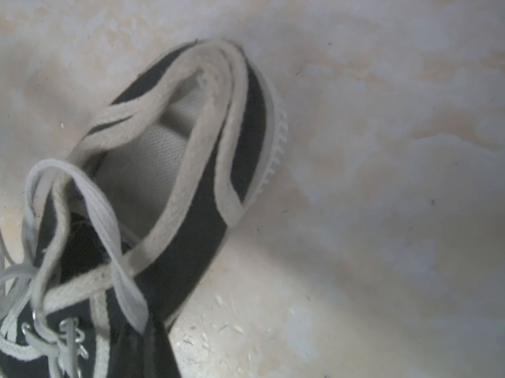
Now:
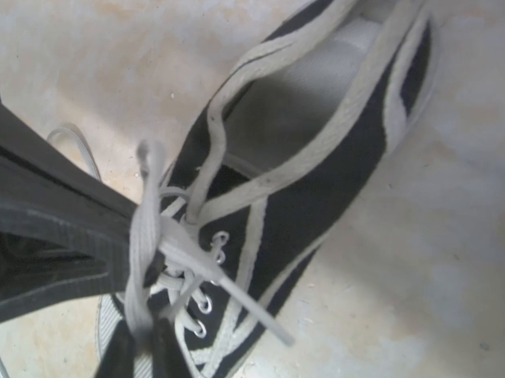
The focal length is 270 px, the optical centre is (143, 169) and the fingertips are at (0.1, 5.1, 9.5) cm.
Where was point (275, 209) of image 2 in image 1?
[116, 300]
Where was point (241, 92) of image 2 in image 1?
[94, 162]
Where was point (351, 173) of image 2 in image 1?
[192, 254]
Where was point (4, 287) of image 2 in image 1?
out of view
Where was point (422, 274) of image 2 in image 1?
[282, 314]
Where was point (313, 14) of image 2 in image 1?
[147, 86]
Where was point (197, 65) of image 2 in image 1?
[84, 93]
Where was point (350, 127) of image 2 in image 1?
[180, 224]
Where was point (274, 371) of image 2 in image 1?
out of view
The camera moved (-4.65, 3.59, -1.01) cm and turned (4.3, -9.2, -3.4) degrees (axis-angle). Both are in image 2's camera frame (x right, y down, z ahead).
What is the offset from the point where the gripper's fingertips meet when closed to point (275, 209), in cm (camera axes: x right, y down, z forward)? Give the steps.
Same point in image 1: (116, 300)
Lens distortion: small
With the camera's turn undone = (116, 300) rotated by (-4.3, 9.2, 3.4) degrees = (151, 325)
Parallax in x = 151 - 275 = -124 px
Pixels from centre = 151 - 143 = 8 px
Depth = (focal length × move right - pixels from centre × move ahead) / parallax = (270 × (-4.65) - 8 × (-1.01)) / (-124) = (-1255.5 - (-8.08)) / (-124) = -1247.42 / (-124) = 10.1 cm
Right of the camera = (x - centre x) × depth / focal length = (275 - 143) × 10.1 / 270 = 4.9 cm
Down from the camera = (y - centre y) × depth / focal length = (209 - 169) × 10.1 / 270 = 1.5 cm
Offset = (right, down, depth) - fingertips = (4.9, 1.5, 10.1) - (0.1, 5.1, 9.5) = (4.8, -3.6, 0.6) cm
Would the fingertips close on that exact spot? no
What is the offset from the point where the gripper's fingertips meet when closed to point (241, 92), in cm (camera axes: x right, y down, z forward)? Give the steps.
Same point in image 1: (94, 162)
Lens distortion: small
With the camera's turn undone = (94, 162) rotated by (-4.3, 9.2, 3.4) degrees = (138, 181)
Parallax in x = 138 - 241 = -103 px
Pixels from centre = 138 - 143 = -5 px
Depth = (focal length × move right - pixels from centre × move ahead) / parallax = (270 × (-4.65) - (-5) × (-1.01)) / (-103) = (-1255.5 - 5.05) / (-103) = -1260.55 / (-103) = 12.2 cm
Right of the camera ≈ 4.5 cm
Down from the camera ≈ -3.3 cm
Offset = (right, down, depth) - fingertips = (4.5, -3.3, 12.2) - (0.1, 5.1, 9.5) = (4.4, -8.4, 2.7) cm
Would the fingertips close on that exact spot? no
